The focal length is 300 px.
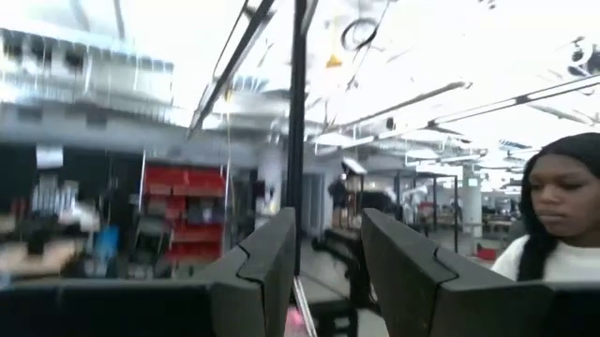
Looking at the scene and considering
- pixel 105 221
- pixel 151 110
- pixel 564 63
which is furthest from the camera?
pixel 151 110

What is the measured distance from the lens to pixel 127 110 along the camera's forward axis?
420.2 centimetres

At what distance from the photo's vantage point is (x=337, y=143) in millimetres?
4593

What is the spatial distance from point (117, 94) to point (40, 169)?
1327 mm

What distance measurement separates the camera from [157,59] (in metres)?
3.711

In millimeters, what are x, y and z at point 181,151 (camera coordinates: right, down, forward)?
(-1715, -286, 4293)

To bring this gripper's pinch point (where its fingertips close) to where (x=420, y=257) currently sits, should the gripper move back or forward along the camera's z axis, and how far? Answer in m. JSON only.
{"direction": "back", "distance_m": 0.041}

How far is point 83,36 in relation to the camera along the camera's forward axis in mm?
3386

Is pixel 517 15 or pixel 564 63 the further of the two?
pixel 564 63

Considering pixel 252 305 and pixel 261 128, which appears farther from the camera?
pixel 261 128

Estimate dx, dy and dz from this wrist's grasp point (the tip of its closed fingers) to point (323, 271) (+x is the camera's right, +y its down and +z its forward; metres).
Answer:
(0.300, 1.430, 4.296)

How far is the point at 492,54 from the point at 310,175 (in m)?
2.614

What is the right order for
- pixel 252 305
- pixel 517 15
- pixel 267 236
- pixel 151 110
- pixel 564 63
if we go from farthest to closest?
pixel 151 110 > pixel 564 63 > pixel 517 15 > pixel 267 236 > pixel 252 305

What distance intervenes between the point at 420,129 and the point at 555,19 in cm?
212.8

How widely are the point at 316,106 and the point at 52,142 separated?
135.65 inches

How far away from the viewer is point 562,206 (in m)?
0.648

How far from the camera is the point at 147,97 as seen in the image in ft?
13.941

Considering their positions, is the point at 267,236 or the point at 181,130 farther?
the point at 181,130

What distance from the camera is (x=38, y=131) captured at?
12.575ft

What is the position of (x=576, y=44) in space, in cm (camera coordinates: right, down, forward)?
(260.3, -120.9, 286.5)

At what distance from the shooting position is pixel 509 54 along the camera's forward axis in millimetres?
3080

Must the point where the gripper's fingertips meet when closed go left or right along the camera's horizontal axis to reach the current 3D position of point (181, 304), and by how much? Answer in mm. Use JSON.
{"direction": "left", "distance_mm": 24}

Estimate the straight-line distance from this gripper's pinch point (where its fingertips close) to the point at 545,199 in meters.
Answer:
0.773

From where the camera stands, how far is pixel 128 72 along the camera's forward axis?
3.919m

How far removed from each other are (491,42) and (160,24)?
3.410m

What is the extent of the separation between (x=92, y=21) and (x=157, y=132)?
1.489 meters

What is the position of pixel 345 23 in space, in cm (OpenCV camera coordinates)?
(41.7, -143.2, 293.3)
